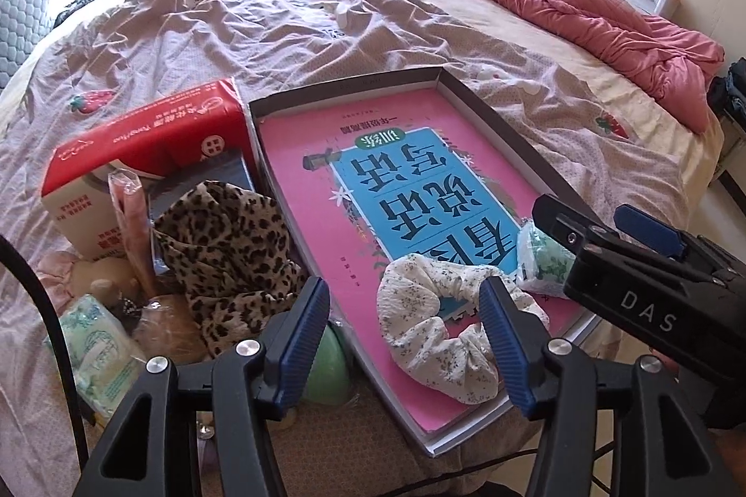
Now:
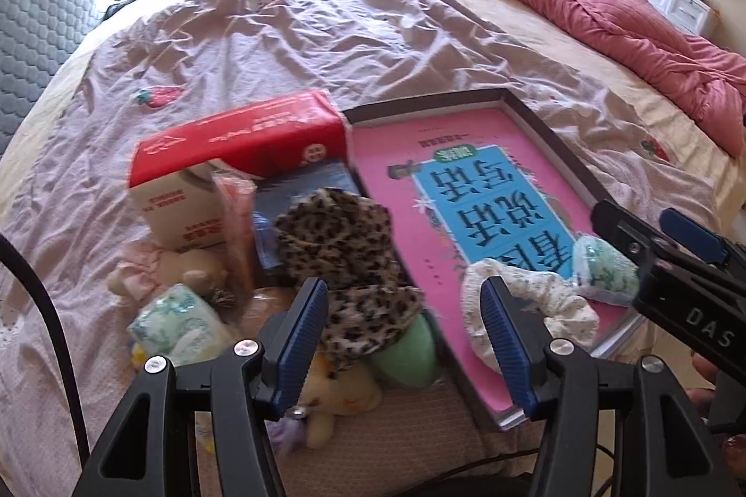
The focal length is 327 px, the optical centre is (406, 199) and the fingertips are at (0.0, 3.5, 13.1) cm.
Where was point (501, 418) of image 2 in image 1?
[434, 438]
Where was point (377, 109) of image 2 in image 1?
[294, 96]
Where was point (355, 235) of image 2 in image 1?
[237, 233]
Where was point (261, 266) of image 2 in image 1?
[155, 272]
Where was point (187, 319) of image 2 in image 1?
[93, 332]
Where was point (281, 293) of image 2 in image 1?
[176, 301]
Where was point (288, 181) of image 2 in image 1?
[188, 179]
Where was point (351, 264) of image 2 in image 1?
[237, 268]
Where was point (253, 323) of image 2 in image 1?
[147, 335]
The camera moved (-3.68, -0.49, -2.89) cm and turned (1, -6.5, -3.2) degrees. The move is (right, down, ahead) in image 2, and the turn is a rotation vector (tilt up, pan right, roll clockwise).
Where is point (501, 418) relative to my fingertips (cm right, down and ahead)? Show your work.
Same point in image 1: (434, 438)
Lens distortion: too large to triangulate
Depth ≈ 17.2 cm
Right of the camera ≈ 6.2 cm
Down from the camera ≈ 14.3 cm
Offset = (right, down, depth) - fingertips = (6.2, 14.3, 17.2) - (0.0, 3.5, 13.1) = (6.2, 10.8, 4.1) cm
If I closed now, would that point be between the fingertips? no
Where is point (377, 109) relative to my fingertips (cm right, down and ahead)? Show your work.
Same point in image 1: (294, 96)
Lens distortion: too large to triangulate
Depth ≈ 32.5 cm
Right of the camera ≈ -2.9 cm
Down from the camera ≈ -9.2 cm
Offset = (right, down, depth) - fingertips = (-2.9, -9.2, 32.5) - (0.0, 3.5, 13.1) = (-2.9, -12.7, 19.4) cm
If I closed now, would that point be between the fingertips? no
